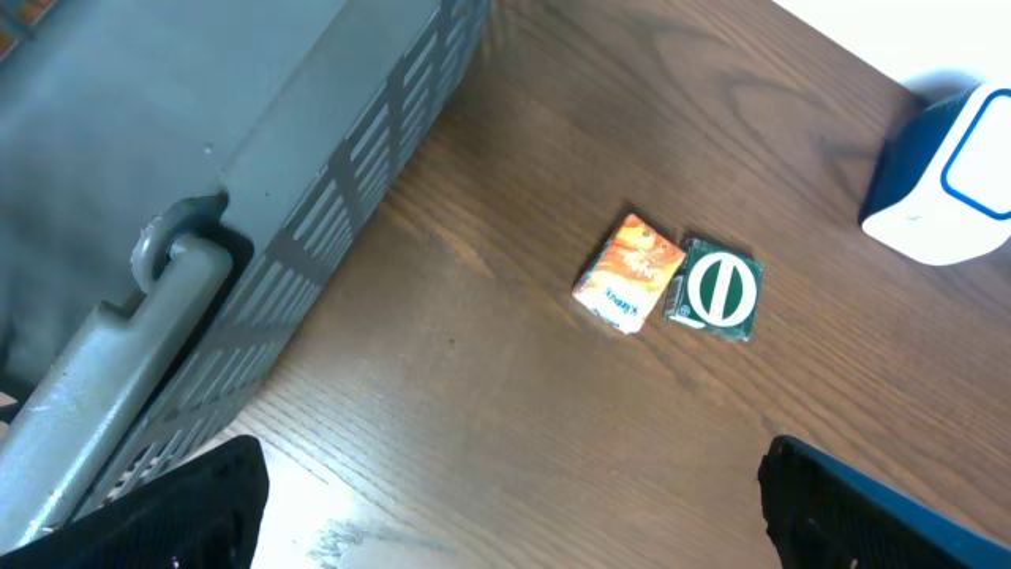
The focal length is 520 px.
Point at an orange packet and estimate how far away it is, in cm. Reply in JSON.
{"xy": [623, 283], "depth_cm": 36.9}
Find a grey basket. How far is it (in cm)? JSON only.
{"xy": [367, 57], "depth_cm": 18.2}
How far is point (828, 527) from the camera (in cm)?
7.2
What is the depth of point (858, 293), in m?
0.437
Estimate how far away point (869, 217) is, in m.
0.431
